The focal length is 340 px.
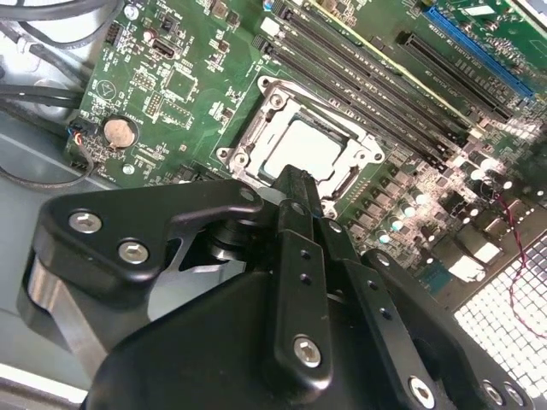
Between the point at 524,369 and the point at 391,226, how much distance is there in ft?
0.390

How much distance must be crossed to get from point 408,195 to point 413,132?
0.050 meters

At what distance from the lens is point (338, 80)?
217mm

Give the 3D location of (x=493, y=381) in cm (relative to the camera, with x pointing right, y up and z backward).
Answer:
(5.4, -4.3, -8.1)

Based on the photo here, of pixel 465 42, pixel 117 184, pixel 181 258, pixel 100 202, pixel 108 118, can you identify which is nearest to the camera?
pixel 100 202

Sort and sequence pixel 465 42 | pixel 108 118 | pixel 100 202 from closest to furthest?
1. pixel 100 202
2. pixel 465 42
3. pixel 108 118

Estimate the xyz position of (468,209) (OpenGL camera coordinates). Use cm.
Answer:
(15.0, -0.5, -25.6)

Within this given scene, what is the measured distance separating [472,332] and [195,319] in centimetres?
24.9

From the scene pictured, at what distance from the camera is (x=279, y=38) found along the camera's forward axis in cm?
20.1

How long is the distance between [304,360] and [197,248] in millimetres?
58

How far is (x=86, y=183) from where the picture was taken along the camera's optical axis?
0.788 feet

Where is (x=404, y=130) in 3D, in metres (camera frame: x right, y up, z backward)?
(0.092, 0.051, -0.235)

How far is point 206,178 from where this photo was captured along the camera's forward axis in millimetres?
244

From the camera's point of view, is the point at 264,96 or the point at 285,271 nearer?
the point at 285,271

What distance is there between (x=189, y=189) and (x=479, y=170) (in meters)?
0.225

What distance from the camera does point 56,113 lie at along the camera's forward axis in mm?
244

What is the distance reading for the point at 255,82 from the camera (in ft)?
0.723

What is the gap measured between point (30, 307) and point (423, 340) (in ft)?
0.334

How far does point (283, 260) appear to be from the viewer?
0.281 ft

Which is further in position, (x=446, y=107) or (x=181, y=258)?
(x=446, y=107)

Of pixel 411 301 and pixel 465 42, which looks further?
pixel 465 42

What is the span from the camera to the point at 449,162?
22.9 centimetres

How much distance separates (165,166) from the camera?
0.810 feet
